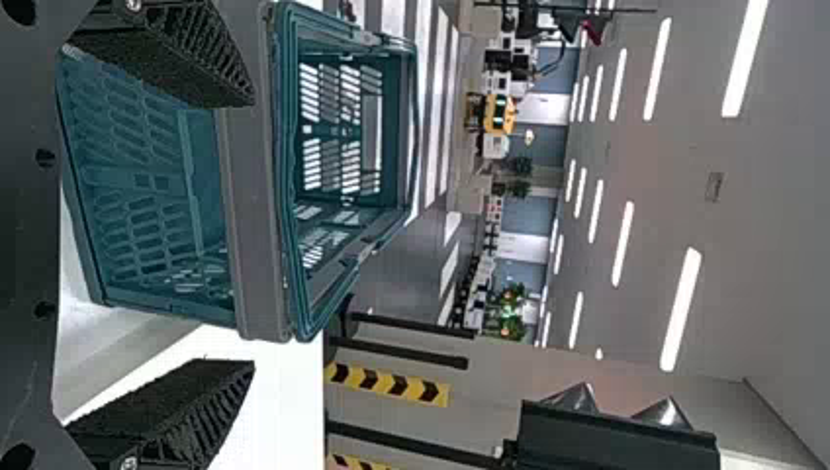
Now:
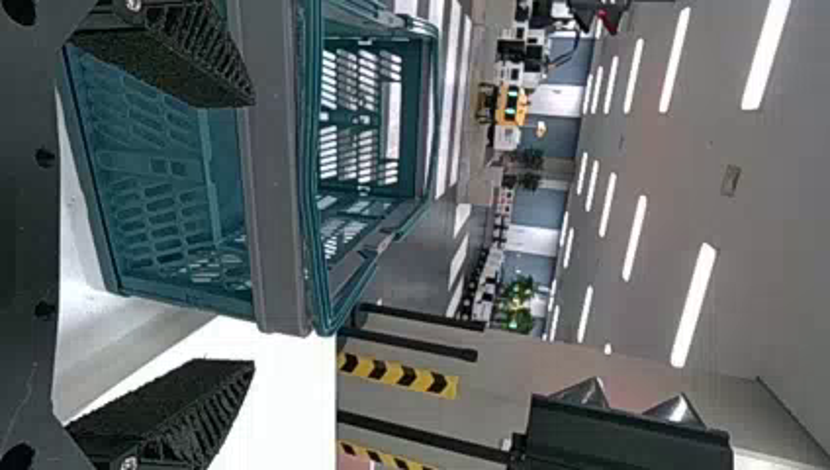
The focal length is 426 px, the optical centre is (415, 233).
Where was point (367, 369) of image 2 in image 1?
[358, 378]
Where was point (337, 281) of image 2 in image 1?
[318, 288]
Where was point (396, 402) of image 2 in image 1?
[387, 411]
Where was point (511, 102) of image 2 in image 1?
[499, 111]
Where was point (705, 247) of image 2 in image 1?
[691, 252]
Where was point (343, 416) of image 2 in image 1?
[334, 426]
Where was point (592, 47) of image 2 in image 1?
[577, 57]
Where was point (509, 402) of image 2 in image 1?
[501, 409]
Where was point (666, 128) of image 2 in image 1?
[650, 135]
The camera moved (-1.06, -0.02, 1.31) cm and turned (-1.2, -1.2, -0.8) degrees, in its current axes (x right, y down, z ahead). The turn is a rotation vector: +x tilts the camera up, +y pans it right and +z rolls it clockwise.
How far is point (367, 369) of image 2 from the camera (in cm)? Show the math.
In image 1: (358, 378)
Lens distortion: small
With the camera's turn undone = (358, 378) rotated by (1.2, 1.2, 0.8) degrees = (365, 367)
Disparity in x = 365 − 367 = -2 px, too small to triangulate
Depth ≈ 259.5 cm
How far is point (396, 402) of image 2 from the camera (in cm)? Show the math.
In image 1: (387, 411)
Lens distortion: small
With the camera's turn undone = (387, 411) rotated by (1.2, 1.2, 0.8) degrees = (394, 400)
Disparity in x = 394 − 396 = -2 px, too small to triangulate
Depth ≈ 261.5 cm
